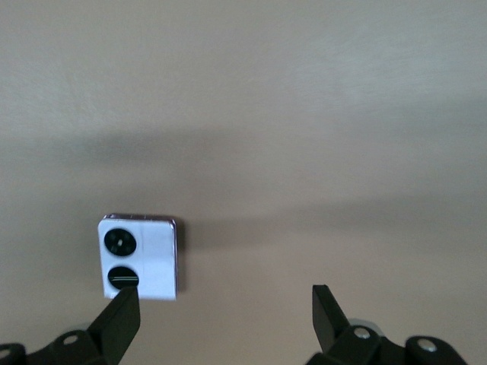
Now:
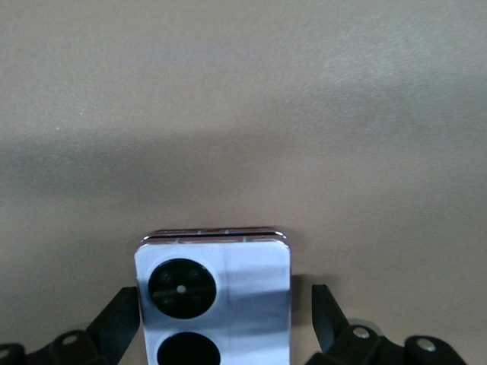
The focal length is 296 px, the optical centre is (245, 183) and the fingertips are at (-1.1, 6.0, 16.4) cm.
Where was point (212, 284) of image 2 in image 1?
[134, 240]
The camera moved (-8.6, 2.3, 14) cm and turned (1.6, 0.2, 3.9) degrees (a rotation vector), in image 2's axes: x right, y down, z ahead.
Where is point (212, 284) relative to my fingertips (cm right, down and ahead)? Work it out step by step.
Same point in image 1: (134, 240)
Lens distortion: small
With the camera's turn undone = (134, 240) rotated by (-1.6, -0.2, -3.9) degrees = (137, 256)
Shift in x = 137 - 212 = -75 px
Pixels from centre = 137 - 245 = -108 px
Depth = (focal length * move right - pixels from centre * move ahead) / shift = (296 * (-8.6) - (-108) * 14) / (-75) = (-2545.6 - (-1512)) / (-75) = -1033.6 / (-75) = 13.8 cm
Right of the camera = (x - centre x) * depth / focal length = (212 - 245) * 13.8 / 296 = -1.5 cm
Down from the camera = (y - centre y) * depth / focal length = (284 - 183) * 13.8 / 296 = 4.7 cm
From the fingertips = (right, down, depth) - fingertips = (-1.5, 4.7, 13.8) - (-1.1, 6.0, 16.4) = (-0.4, -1.3, -2.6) cm
Between the fingers? maybe
